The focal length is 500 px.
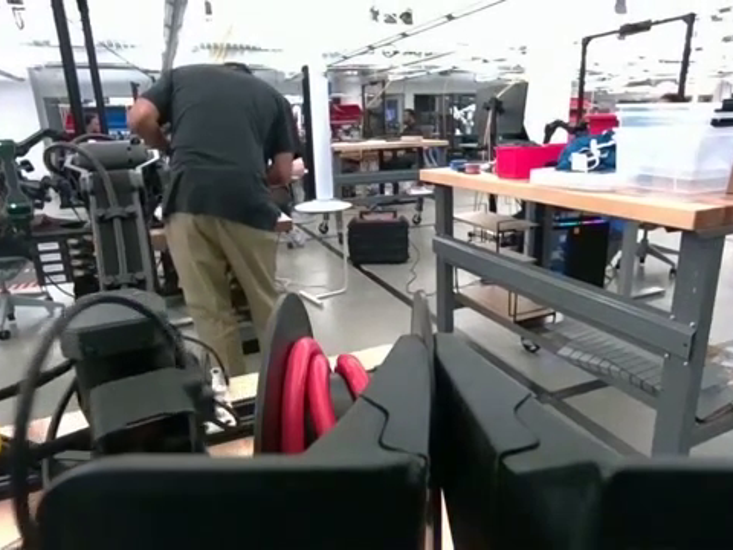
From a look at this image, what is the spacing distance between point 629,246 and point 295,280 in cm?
245.4

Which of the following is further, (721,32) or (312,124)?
(721,32)

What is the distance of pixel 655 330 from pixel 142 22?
17.432 ft

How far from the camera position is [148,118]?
1630 millimetres

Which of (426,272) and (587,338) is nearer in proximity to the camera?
(587,338)

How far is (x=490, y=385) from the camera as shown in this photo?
77 millimetres

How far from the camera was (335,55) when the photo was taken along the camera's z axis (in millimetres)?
5403

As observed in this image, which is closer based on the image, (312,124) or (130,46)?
(312,124)

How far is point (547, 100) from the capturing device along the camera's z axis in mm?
3864

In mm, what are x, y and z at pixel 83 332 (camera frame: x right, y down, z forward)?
(-167, 34, 294)

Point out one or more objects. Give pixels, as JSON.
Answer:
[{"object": "red cord", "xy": [321, 391]}]

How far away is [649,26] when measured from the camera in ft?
10.589

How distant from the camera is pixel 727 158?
1.101 meters

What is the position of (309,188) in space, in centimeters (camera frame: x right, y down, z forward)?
(-41.7, -63.5, 363.4)

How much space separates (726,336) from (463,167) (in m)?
1.831

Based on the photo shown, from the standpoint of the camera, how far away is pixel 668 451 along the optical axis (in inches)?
49.57

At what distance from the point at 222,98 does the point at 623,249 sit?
8.923 ft

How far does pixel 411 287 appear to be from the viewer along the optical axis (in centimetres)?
365.9
